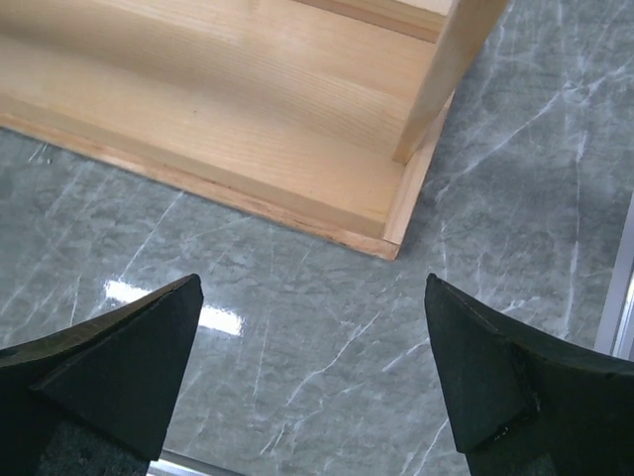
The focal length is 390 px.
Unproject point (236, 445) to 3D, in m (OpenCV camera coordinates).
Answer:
(-0.090, 0.213, 0.392)

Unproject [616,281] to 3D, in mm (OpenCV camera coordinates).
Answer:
(284, 44, 374)

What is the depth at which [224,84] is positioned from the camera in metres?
0.398

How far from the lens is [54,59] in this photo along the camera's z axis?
0.411 meters

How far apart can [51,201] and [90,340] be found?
41.2cm

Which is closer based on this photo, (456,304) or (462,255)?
(456,304)

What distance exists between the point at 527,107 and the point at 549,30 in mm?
81

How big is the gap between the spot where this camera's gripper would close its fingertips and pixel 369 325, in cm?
25.4

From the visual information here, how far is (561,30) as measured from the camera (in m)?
0.384

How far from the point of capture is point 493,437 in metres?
0.087

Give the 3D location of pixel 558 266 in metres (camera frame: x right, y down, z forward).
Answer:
(0.229, 0.030, 0.378)

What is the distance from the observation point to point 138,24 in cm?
40.6

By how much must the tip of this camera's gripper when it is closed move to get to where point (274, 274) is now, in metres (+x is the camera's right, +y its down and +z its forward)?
(-0.045, 0.020, 0.246)

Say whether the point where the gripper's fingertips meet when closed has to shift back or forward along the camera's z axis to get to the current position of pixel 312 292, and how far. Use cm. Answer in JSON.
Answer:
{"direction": "forward", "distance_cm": 24.3}

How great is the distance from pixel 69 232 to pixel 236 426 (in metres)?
0.268

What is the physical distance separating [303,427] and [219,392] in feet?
0.304

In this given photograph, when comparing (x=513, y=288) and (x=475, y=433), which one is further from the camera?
(x=513, y=288)

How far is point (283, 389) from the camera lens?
15.39 inches

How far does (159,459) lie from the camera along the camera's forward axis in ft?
1.302

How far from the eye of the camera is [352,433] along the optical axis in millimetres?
385

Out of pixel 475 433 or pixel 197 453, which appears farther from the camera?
pixel 197 453

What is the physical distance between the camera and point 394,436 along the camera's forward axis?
38.3 cm

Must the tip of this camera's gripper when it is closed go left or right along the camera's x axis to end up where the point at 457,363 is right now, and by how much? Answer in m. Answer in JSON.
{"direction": "right", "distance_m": 0.043}

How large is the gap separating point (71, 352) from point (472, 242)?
36.5 cm

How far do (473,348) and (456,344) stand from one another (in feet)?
0.044
